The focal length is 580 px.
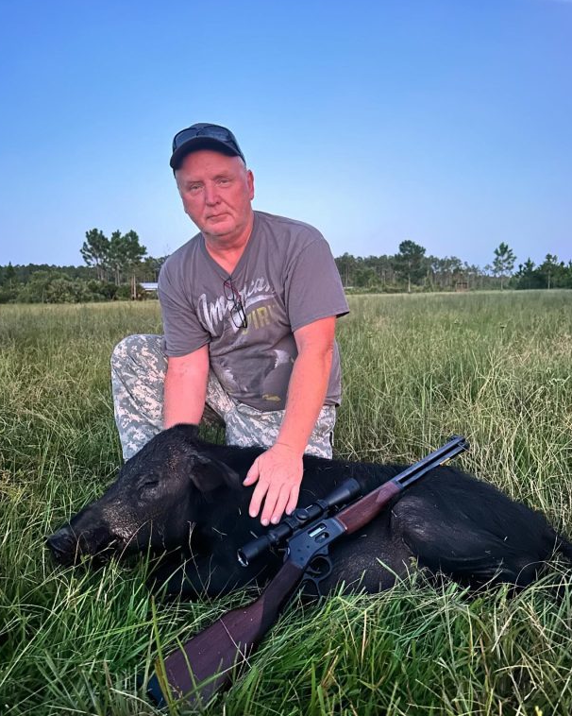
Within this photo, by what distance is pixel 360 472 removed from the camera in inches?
110

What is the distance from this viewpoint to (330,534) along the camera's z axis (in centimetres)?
225

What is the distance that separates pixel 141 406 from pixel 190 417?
47 cm

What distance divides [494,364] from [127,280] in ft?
130

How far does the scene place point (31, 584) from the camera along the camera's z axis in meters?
2.21

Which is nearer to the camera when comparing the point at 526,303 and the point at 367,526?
the point at 367,526

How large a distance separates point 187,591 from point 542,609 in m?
1.37

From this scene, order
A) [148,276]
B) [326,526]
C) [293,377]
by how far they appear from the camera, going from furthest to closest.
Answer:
[148,276] > [293,377] > [326,526]

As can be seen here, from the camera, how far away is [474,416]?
391 cm

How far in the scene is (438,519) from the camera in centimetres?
247

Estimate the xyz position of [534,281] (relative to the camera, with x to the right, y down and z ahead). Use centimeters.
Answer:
(2116, -655, 4947)

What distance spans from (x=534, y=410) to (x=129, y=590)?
117 inches

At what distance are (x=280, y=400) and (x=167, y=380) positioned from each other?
0.68 meters

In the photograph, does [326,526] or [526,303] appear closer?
[326,526]

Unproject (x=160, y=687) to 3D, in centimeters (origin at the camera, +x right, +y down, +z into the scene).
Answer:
(-33, 88, 157)

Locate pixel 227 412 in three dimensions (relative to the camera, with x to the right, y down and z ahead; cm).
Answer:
(-37, 35, 373)

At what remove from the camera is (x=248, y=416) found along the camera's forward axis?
3.59 m

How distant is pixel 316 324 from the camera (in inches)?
114

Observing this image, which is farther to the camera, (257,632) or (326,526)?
(326,526)

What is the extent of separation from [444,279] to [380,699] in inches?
2070

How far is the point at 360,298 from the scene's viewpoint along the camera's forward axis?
21.7 meters

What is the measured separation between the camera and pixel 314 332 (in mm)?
2891

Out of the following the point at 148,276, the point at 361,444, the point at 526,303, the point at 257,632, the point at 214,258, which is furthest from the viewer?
the point at 148,276
